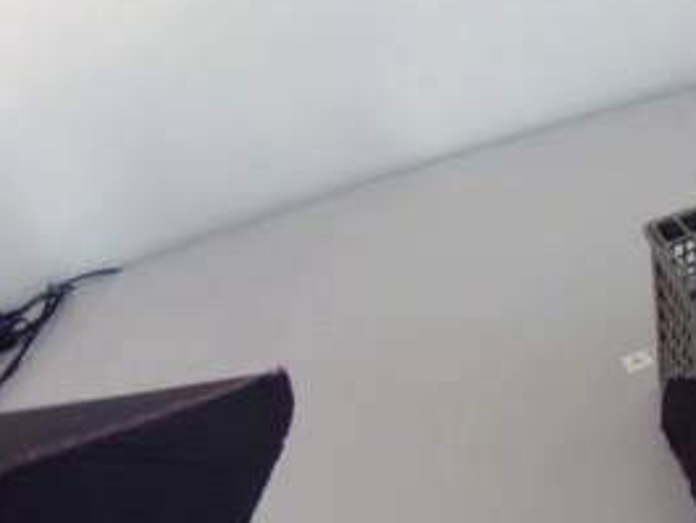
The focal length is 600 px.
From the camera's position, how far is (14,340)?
2.167ft

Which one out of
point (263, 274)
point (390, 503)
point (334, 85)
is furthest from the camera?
point (334, 85)

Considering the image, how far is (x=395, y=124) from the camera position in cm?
66.6

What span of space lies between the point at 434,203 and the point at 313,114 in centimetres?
17.7

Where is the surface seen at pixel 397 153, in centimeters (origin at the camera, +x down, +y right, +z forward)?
(-12.5, 5.6, 68.4)

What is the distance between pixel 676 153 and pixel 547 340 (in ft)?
0.922

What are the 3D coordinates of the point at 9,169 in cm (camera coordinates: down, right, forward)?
(-10.9, -44.0, 66.8)

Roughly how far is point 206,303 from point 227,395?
0.516 metres

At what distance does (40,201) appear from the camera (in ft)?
2.274

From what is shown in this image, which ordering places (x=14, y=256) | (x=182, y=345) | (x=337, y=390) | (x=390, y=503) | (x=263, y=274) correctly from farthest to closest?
(x=14, y=256) → (x=263, y=274) → (x=182, y=345) → (x=337, y=390) → (x=390, y=503)

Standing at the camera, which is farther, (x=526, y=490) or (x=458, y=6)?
(x=458, y=6)

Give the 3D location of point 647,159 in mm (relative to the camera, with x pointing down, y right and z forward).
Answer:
(-102, 293, 528)

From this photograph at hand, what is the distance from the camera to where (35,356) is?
0.628 metres

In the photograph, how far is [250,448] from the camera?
0.092 m

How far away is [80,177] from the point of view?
0.681 metres

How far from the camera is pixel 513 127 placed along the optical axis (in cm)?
67.1

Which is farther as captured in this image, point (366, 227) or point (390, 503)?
point (366, 227)

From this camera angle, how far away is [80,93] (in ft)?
2.058

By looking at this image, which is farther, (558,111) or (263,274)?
(558,111)

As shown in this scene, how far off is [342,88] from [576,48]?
0.900 ft

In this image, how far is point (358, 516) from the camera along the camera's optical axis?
0.329 metres

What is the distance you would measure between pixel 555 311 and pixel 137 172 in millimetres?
508

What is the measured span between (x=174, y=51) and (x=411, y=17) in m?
0.262
